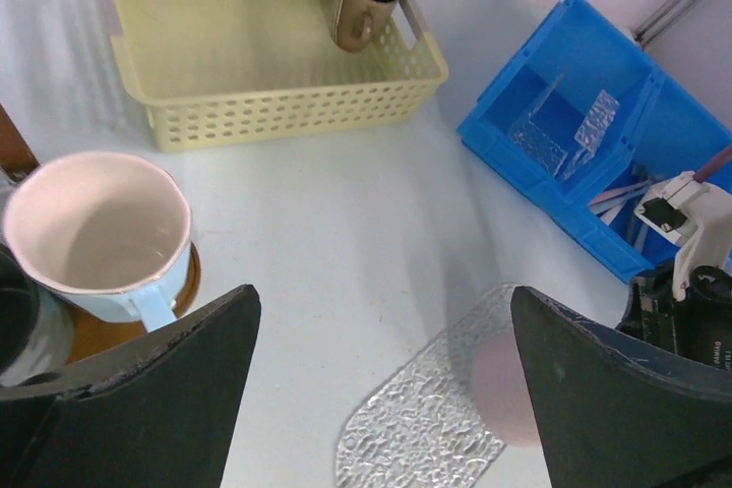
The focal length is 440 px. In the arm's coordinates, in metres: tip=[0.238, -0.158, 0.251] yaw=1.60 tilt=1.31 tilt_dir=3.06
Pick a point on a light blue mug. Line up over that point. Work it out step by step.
Light blue mug: pixel (97, 216)
Going straight down, the gripper lands at: (279, 382)
Offset right in the image ≈ -0.135 m
Offset up in the image ≈ 0.088 m
Image right, in the arm's axes = (cos(yaw), sin(yaw)) = (cos(1.60), sin(1.60)) = (-0.029, 1.000)
Image up, in the arm's axes = (-sin(yaw), cos(yaw)) = (-1.000, -0.029)
Move = offset right × image right + offset up × image up = -0.135 × (-0.029, 1.000) + 0.088 × (-1.000, -0.029) = (-0.084, -0.138) m
New position = tip + move = (0.238, -0.158) + (-0.084, -0.138) = (0.154, -0.296) m
Length of the move = √((-0.084)² + (-0.138)²) = 0.162 m
Lined up before the move (within 0.02 m)? 0.162 ≥ 0.02, so no
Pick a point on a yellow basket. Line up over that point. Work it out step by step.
Yellow basket: pixel (238, 73)
Going straight down, the gripper lands at: (279, 382)
Offset right in the image ≈ -0.071 m
Offset up in the image ≈ 0.302 m
Image right, in the arm's axes = (cos(yaw), sin(yaw)) = (cos(1.60), sin(1.60)) = (-0.029, 1.000)
Image up, in the arm's axes = (-sin(yaw), cos(yaw)) = (-1.000, -0.029)
Move = offset right × image right + offset up × image up = -0.071 × (-0.029, 1.000) + 0.302 × (-1.000, -0.029) = (-0.300, -0.080) m
New position = tip + move = (0.238, -0.158) + (-0.300, -0.080) = (-0.062, -0.238) m
Length of the move = √((-0.300)² + (-0.080)²) = 0.310 m
Lined up before the move (within 0.02 m)? 0.310 ≥ 0.02, so no
